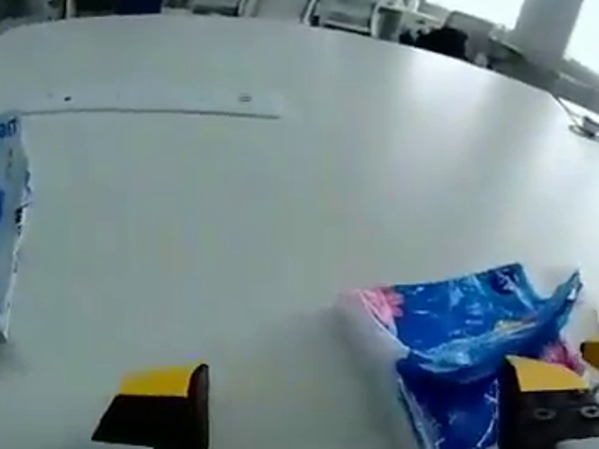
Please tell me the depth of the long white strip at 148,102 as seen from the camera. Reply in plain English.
Measured from the camera, the long white strip at 148,102 is 32.4 centimetres away.
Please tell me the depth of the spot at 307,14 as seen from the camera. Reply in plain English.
Measured from the camera, the spot at 307,14 is 185.1 centimetres away.
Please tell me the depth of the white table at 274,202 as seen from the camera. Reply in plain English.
Measured from the camera, the white table at 274,202 is 23.5 centimetres away.
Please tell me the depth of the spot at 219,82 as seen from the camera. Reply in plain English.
Measured from the camera, the spot at 219,82 is 38.9 centimetres away.
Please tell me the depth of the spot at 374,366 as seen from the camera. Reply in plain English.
Measured from the camera, the spot at 374,366 is 14.3 centimetres away.
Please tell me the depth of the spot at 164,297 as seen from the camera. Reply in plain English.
Measured from the camera, the spot at 164,297 is 16.5 centimetres away.
